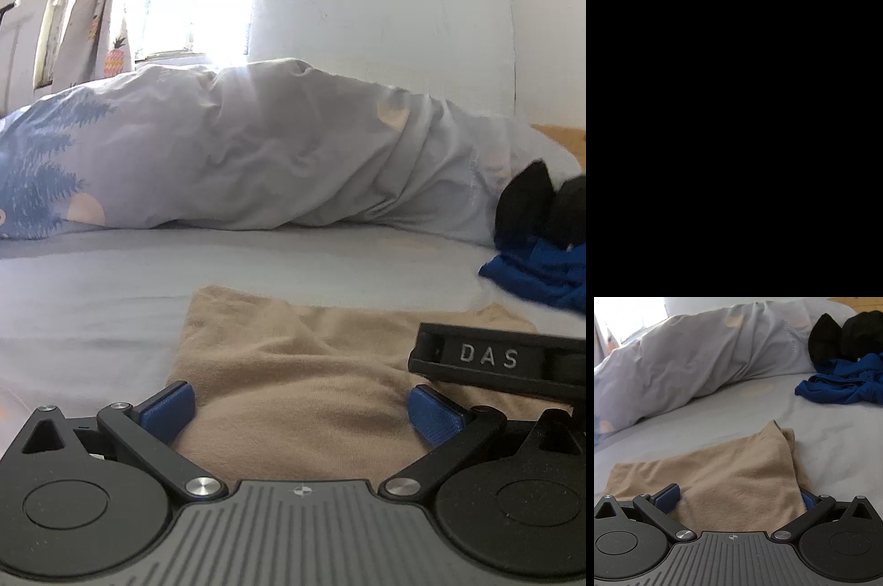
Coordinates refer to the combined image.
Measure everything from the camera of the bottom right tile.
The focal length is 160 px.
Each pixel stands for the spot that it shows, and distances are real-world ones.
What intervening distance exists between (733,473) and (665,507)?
0.054 metres

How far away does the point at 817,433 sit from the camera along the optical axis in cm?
19.3

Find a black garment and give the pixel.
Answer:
(857, 332)

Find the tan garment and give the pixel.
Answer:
(724,470)

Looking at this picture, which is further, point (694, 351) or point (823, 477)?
point (694, 351)

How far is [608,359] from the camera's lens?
41.4cm

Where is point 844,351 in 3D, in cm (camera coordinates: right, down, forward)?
(31.4, -26.5, 36.3)

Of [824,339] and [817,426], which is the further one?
[824,339]

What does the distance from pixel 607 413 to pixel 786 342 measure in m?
0.615

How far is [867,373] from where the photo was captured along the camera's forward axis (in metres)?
0.274

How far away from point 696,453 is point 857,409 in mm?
253

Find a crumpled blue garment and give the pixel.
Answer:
(857, 385)

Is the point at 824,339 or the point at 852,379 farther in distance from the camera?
the point at 824,339

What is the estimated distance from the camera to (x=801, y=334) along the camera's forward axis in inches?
16.85

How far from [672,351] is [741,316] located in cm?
27.0

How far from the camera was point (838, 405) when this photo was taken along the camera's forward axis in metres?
0.241

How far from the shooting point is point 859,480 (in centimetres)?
11.8

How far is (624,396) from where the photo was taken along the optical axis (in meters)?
0.403

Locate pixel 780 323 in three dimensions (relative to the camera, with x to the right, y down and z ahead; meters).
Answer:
(0.138, -0.382, 0.427)

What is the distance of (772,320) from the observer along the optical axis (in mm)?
430
